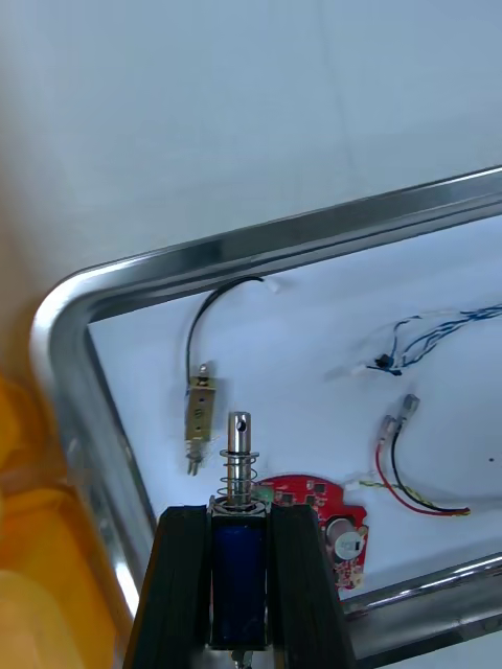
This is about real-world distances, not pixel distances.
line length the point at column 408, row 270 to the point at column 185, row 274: 121mm
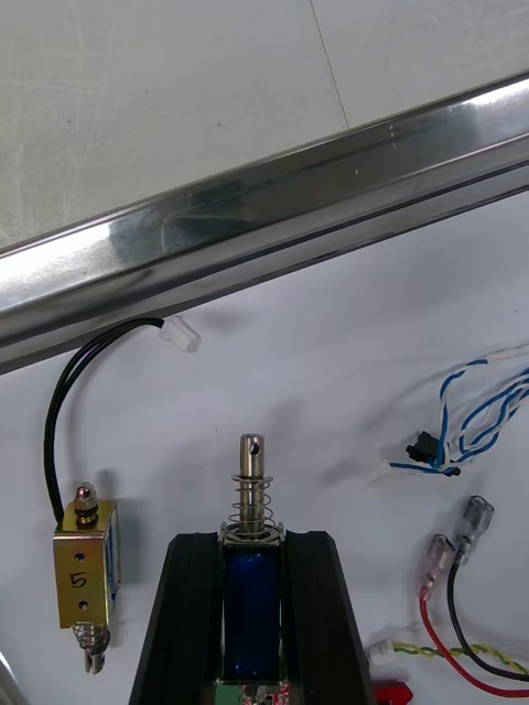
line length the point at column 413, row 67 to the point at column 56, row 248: 102mm
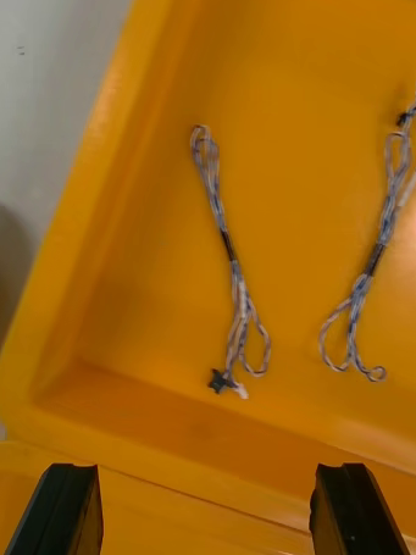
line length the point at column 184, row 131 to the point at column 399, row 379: 196mm
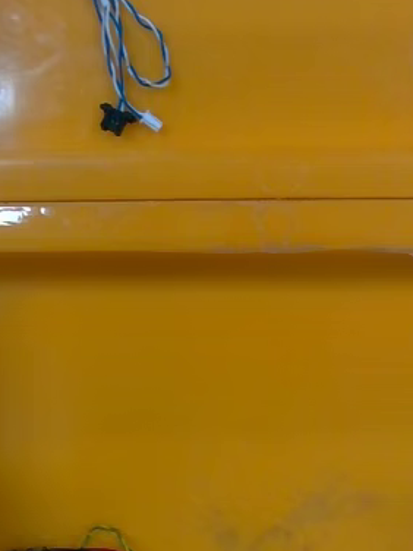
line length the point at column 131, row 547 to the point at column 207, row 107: 198mm
